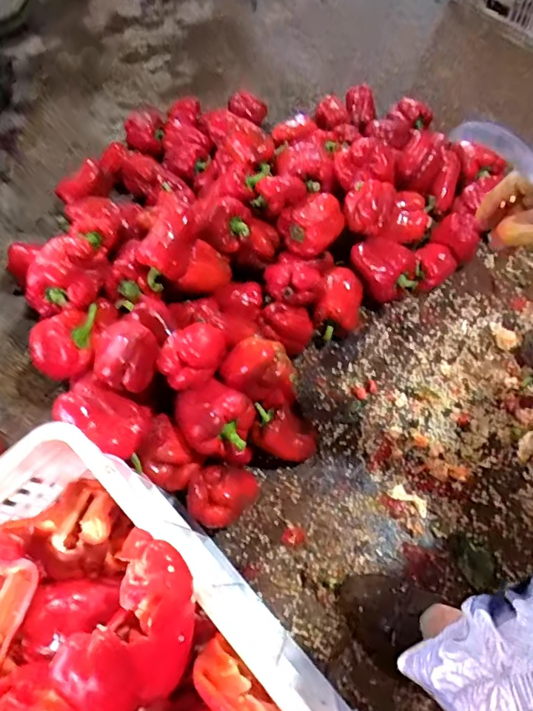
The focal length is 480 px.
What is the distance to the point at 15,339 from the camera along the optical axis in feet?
2.830

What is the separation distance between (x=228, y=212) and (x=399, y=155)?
1.109 feet

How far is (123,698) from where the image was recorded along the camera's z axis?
333 millimetres

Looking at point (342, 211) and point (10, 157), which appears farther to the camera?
point (10, 157)

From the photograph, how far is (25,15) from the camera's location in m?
1.457

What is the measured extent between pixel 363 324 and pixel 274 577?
17.13 inches

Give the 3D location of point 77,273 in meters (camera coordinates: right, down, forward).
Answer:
(-0.279, -0.121, 0.711)

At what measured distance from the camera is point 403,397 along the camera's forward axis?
0.781 meters

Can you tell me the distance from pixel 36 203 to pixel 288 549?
87.0 cm

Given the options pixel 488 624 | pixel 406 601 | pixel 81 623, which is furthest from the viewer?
pixel 406 601

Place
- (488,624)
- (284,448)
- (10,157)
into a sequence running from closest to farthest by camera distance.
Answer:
(488,624) → (284,448) → (10,157)

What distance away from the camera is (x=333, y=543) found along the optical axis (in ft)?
2.244

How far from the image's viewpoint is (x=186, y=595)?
0.370 metres

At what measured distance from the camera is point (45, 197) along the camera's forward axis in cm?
103.4

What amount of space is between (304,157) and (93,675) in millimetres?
798

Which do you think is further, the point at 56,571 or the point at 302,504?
the point at 302,504

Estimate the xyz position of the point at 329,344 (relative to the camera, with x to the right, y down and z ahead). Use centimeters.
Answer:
(10.9, -1.8, 82.9)

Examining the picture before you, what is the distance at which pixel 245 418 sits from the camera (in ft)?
2.127

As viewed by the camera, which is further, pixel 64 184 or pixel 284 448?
pixel 64 184

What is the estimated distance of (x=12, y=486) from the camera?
0.469 metres

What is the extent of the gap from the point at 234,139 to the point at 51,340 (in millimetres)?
489

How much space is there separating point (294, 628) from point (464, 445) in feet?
1.196

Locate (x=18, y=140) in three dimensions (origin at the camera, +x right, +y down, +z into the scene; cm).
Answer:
(-58.5, -50.8, 113.9)
